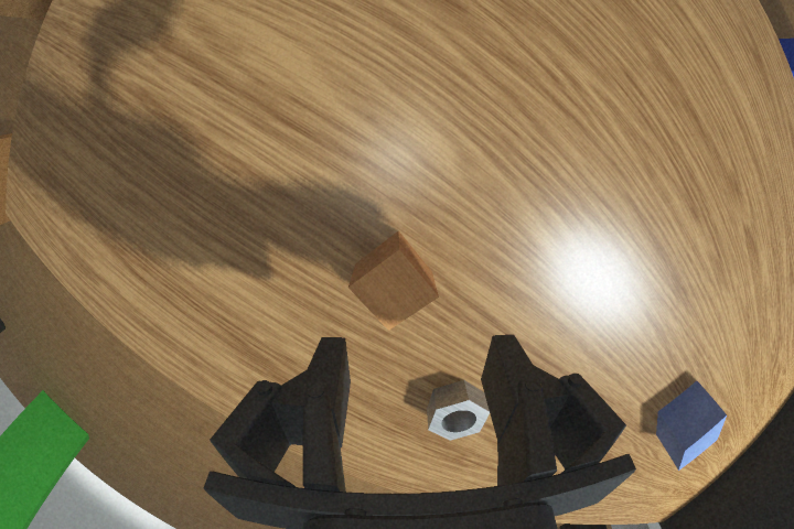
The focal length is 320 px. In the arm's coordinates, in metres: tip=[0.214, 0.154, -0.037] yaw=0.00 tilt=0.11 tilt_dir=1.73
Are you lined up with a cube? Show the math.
Cube: at (393, 281)
Where the gripper would land: (412, 298)
Error right in the picture ≈ -0.010 m
Error up in the picture ≈ 0.021 m
Picture right, in the arm's axes = (cos(yaw), sin(yaw)) = (cos(0.00), sin(0.00)) = (1.000, 0.000)
Picture up, in the arm's axes = (-sin(yaw), cos(yaw)) = (0.000, 1.000)
Move = error right × picture right + error up × picture up = -0.010 × (1.000, 0.000) + 0.021 × (0.000, 1.000) = (-0.010, 0.021) m
Goal = tip + move = (0.214, 0.154) + (-0.010, 0.021) = (0.204, 0.175) m
Distance to move = √((-0.010)² + 0.021²) = 0.023 m
Lined up (within 0.02 m)? 0.023 ≥ 0.02, so no
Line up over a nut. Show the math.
Nut: at (457, 401)
Where the gripper would land: (412, 298)
Error right in the picture ≈ 0.026 m
Error up in the picture ≈ -0.056 m
Picture right, in the arm's axes = (cos(yaw), sin(yaw)) = (cos(0.00), sin(0.00)) = (1.000, 0.000)
Picture up, in the arm's axes = (-sin(yaw), cos(yaw)) = (0.000, 1.000)
Move = error right × picture right + error up × picture up = 0.026 × (1.000, 0.000) + (-0.056) × (0.000, 1.000) = (0.026, -0.056) m
Goal = tip + move = (0.214, 0.154) + (0.026, -0.056) = (0.240, 0.098) m
Distance to move = √(0.026² + (-0.056)²) = 0.062 m
Lined up already (within 0.02 m)? 0.062 ≥ 0.02, so no
